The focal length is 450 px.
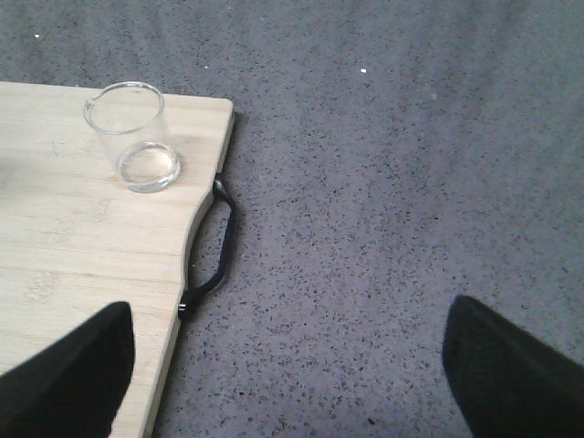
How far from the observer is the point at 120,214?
0.305 m

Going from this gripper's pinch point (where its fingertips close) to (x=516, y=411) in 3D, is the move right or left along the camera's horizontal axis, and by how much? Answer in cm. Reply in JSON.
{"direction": "right", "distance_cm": 3.6}

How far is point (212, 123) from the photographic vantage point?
36.2 cm

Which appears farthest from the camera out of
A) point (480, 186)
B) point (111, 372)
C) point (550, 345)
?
point (480, 186)

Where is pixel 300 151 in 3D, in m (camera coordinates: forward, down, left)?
(0.369, -0.048, -0.004)

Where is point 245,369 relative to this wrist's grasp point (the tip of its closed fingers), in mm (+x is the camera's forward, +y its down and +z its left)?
(142, 60, 29)

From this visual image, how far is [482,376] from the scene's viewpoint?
8.8 centimetres

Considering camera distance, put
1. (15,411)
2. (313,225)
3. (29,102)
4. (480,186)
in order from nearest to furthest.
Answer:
(15,411) → (313,225) → (480,186) → (29,102)

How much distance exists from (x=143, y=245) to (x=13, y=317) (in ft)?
0.265

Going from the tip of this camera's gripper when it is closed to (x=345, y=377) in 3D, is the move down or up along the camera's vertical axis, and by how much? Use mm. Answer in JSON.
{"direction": "down", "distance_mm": 65}

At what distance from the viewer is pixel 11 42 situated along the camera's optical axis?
458mm

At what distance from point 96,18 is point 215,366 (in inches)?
16.15

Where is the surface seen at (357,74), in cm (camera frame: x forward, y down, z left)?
(43.5, -13.1, -6.0)

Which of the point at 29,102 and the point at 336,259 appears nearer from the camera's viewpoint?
the point at 336,259

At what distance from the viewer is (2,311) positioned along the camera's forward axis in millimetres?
261

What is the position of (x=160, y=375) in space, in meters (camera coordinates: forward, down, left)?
(0.236, 0.087, 0.071)

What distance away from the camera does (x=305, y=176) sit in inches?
13.87

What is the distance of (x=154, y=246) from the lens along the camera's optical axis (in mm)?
290

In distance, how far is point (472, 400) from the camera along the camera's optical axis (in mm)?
92

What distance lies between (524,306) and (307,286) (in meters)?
0.139

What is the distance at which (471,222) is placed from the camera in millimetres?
327

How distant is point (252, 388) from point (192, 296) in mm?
64

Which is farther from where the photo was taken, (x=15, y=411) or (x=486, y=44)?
(x=486, y=44)

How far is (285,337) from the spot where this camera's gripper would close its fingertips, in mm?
161

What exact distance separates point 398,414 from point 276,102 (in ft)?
0.901

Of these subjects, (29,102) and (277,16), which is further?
(277,16)

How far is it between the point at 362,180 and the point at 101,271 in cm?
19.7
